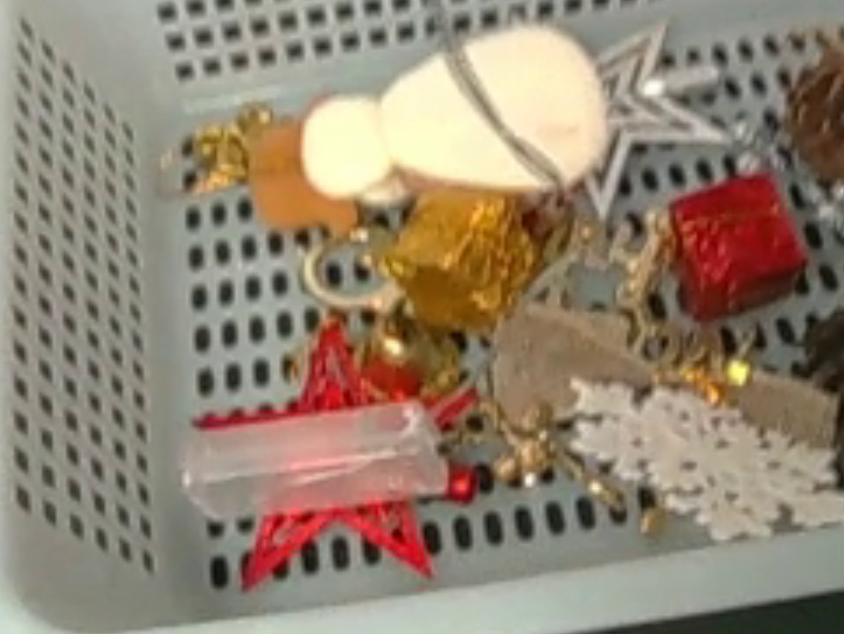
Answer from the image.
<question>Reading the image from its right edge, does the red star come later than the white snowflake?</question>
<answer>yes</answer>
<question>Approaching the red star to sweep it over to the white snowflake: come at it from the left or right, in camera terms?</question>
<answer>left</answer>
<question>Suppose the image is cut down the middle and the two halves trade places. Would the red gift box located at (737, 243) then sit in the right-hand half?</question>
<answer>no</answer>
